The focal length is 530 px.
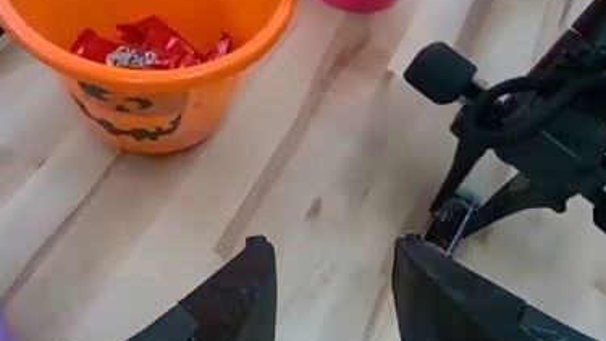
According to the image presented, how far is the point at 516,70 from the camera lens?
497 millimetres

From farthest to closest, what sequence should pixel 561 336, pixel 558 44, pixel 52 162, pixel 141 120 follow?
pixel 52 162 → pixel 558 44 → pixel 141 120 → pixel 561 336

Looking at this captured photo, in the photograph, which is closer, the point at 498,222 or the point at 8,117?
the point at 8,117

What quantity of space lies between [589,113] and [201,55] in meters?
0.26

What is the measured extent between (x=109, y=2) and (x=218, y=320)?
0.35m

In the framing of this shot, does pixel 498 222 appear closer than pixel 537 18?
Yes

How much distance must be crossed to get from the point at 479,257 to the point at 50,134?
0.33 metres

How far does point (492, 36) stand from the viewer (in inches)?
20.12

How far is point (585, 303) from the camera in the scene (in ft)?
1.31

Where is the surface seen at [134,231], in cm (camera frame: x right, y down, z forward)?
(-11.3, 4.1, 34.9)

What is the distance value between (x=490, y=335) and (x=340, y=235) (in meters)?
0.32

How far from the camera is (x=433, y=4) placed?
0.52 metres

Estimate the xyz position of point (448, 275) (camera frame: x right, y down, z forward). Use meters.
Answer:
(0.024, 0.017, 0.086)

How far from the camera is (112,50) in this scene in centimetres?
36.1

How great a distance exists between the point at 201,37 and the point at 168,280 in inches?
7.02

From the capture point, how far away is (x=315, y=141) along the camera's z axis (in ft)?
1.36

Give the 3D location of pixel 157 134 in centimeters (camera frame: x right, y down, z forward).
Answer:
(-9.2, -2.3, 32.9)

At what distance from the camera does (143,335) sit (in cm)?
6.6

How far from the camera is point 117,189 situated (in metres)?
0.36

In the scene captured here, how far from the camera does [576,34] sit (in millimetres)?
321

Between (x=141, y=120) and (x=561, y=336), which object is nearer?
(x=561, y=336)

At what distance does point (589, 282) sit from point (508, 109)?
0.552ft

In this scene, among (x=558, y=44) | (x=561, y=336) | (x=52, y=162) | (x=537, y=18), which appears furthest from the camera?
(x=537, y=18)
